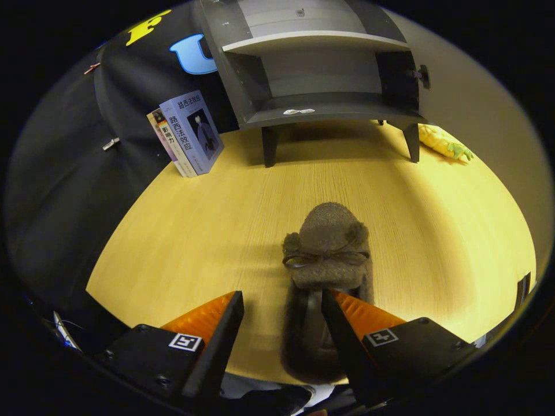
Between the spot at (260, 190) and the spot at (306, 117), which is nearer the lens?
the spot at (306, 117)
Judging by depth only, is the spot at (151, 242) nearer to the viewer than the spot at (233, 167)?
yes
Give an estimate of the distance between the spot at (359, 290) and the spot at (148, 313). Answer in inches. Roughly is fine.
10 inches
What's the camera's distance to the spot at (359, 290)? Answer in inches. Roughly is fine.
6 inches
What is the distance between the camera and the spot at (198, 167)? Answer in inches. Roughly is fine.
14 inches
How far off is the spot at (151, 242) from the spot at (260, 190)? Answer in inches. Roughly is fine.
8 inches
